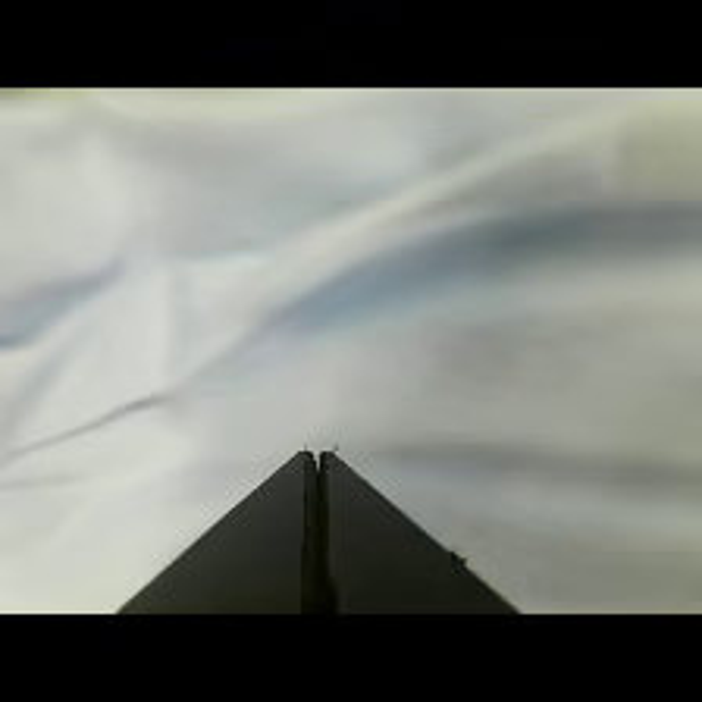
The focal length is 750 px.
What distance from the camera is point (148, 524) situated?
26.2 cm

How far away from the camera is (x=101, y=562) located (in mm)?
255

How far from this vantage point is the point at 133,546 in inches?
10.24

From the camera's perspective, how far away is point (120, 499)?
0.830 feet

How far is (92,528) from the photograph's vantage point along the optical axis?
250 millimetres

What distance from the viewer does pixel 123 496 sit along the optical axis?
9.98 inches

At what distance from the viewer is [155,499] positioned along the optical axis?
0.261m

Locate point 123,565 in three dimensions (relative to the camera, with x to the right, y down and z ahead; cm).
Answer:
(-7.0, 7.0, 25.9)

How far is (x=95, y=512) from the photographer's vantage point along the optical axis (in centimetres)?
24.9

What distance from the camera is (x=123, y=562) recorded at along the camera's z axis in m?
0.259
